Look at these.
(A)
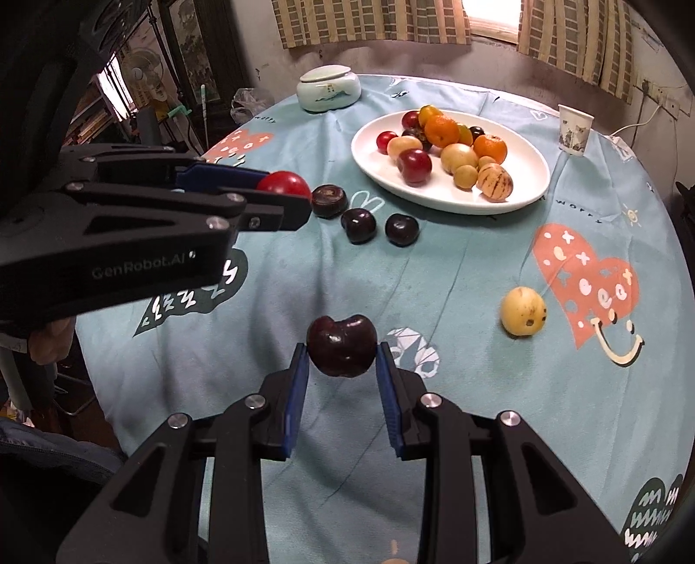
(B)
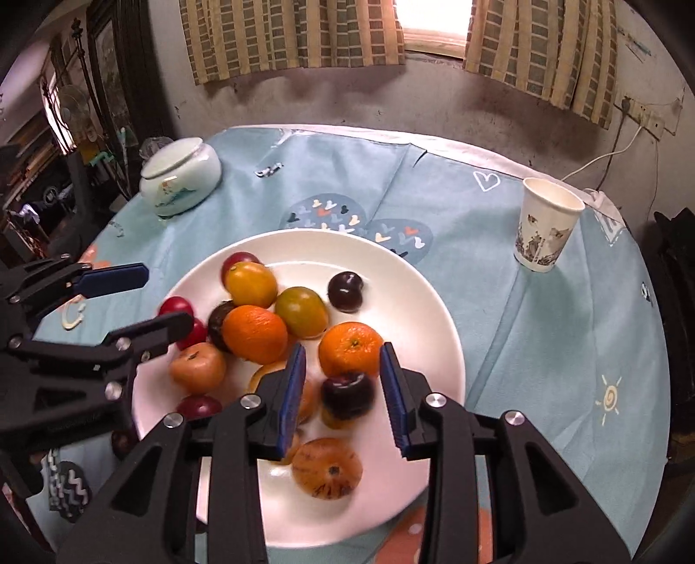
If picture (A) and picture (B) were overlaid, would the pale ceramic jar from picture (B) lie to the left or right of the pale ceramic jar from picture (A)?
Left
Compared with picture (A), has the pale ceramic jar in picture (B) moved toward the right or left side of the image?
Left
